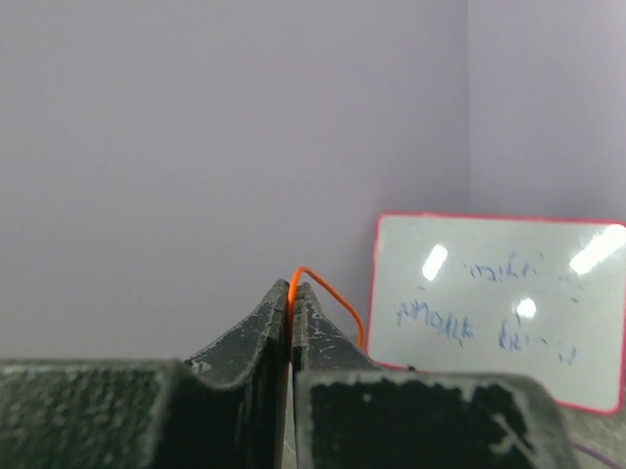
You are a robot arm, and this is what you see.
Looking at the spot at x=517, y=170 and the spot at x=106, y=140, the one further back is the spot at x=517, y=170.
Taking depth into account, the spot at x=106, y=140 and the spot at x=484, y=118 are 67.7 cm apart.
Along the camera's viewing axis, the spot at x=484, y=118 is 82.8 cm out.
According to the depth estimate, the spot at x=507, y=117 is 78.5 cm from the camera.
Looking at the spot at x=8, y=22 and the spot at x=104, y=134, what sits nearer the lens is the spot at x=8, y=22.
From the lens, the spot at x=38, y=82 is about 47.9 cm away.
